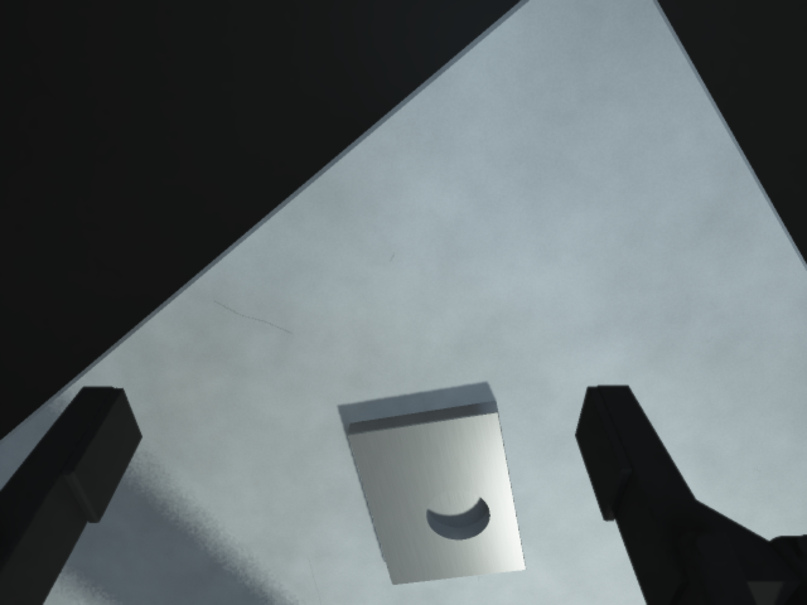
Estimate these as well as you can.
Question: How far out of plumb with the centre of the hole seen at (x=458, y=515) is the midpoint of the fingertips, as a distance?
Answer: 14.6 cm

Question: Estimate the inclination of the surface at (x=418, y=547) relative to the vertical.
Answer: 90°

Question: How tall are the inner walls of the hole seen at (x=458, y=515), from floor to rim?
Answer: 0.9 cm

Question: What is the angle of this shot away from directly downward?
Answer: 22°

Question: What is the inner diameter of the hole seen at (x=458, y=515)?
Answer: 3.3 cm

